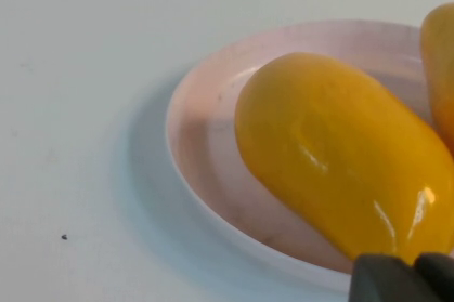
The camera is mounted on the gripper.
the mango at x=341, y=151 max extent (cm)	10.9
